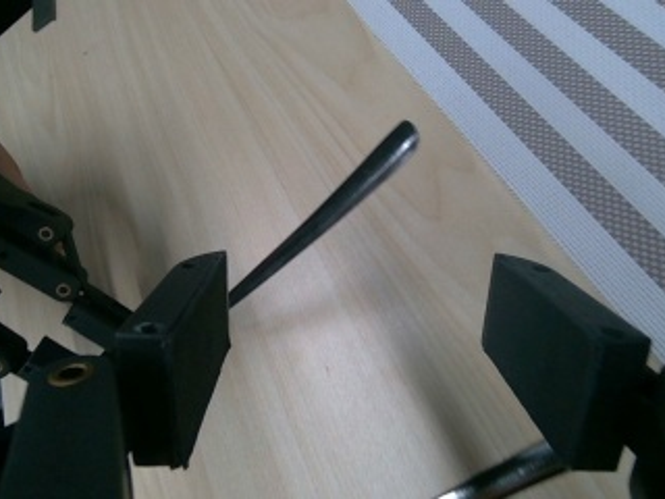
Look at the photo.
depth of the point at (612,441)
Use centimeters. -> The camera is 7.2 centimeters from the point at (612,441).
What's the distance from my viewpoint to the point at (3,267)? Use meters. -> About 0.158 meters.
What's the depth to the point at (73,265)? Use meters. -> Maybe 0.170 meters.
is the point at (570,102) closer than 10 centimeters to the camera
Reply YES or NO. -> NO
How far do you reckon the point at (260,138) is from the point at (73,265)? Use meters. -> Close to 0.103 meters.
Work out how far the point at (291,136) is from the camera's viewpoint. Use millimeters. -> The point at (291,136) sits about 215 millimeters away.
